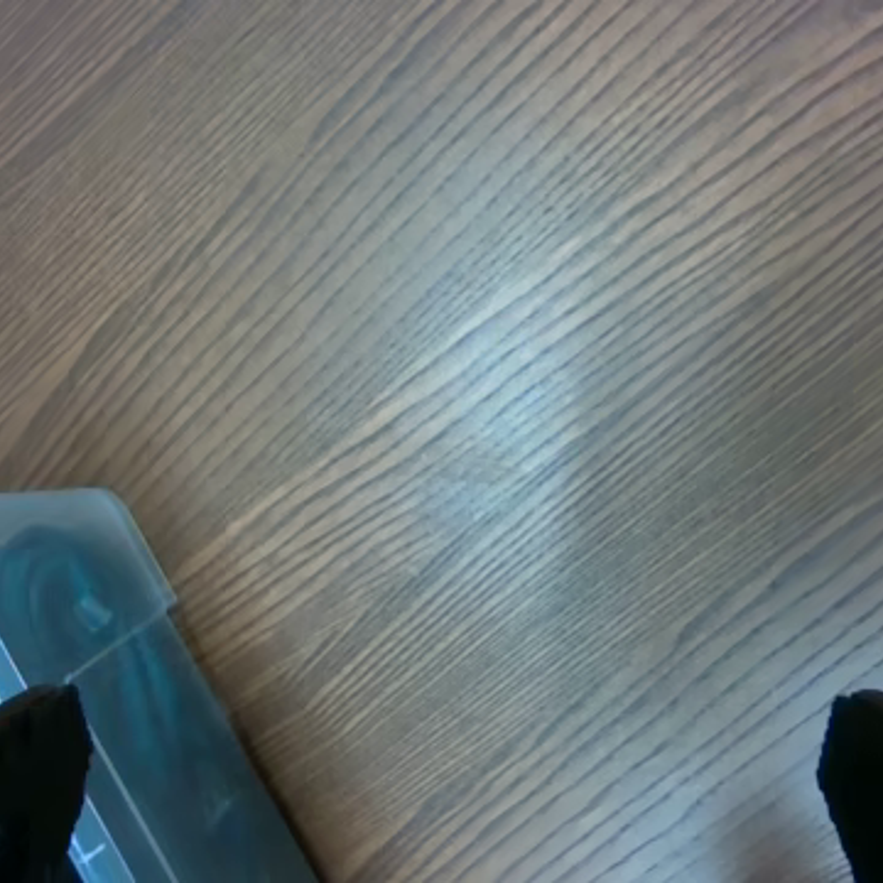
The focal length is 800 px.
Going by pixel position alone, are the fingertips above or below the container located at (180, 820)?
above
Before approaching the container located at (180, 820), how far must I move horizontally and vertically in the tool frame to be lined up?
12.2 cm left / 22.6 cm down
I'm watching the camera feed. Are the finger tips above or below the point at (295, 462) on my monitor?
below
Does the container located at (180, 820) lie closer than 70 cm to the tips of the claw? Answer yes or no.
yes
